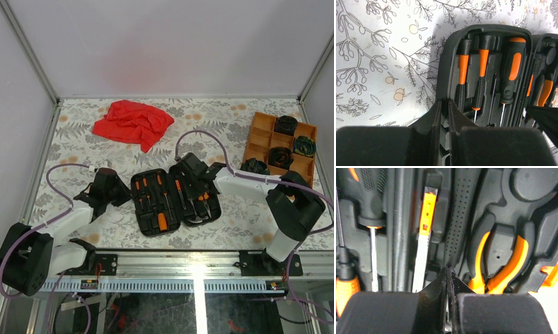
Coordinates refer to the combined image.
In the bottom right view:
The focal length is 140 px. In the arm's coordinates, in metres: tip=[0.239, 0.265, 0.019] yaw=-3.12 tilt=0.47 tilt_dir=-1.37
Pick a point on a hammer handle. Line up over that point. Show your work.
Hammer handle: at (457, 219)
Where the gripper would land: (447, 269)
Offset right in the image ≈ 0.010 m
Offset up in the image ≈ 0.055 m
Image right, in the arm's axes = (cos(yaw), sin(yaw)) = (cos(-3.12), sin(-3.12)) = (-1.000, -0.022)
Image up, in the arm's axes = (-sin(yaw), cos(yaw)) = (0.022, -1.000)
Move = offset right × image right + offset up × image up = 0.010 × (-1.000, -0.022) + 0.055 × (0.022, -1.000) = (-0.009, -0.055) m
Goal = tip + move = (0.239, 0.265) + (-0.009, -0.055) = (0.230, 0.210) m
Length of the move = √((-0.009)² + (-0.055)²) = 0.056 m
Lined up already (within 0.02 m)? 0.056 ≥ 0.02, so no
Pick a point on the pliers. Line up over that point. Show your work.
Pliers: at (502, 268)
Where the gripper would land: (447, 269)
Offset right in the image ≈ 0.060 m
Offset up in the image ≈ 0.001 m
Image right, in the arm's axes = (cos(yaw), sin(yaw)) = (cos(-3.12), sin(-3.12)) = (-1.000, -0.022)
Image up, in the arm's axes = (-sin(yaw), cos(yaw)) = (0.022, -1.000)
Move = offset right × image right + offset up × image up = 0.060 × (-1.000, -0.022) + 0.001 × (0.022, -1.000) = (-0.060, -0.002) m
Goal = tip + move = (0.239, 0.265) + (-0.060, -0.002) = (0.179, 0.263) m
Length of the move = √((-0.060)² + (-0.002)²) = 0.060 m
Lined up already (within 0.02 m)? 0.060 ≥ 0.02, so no
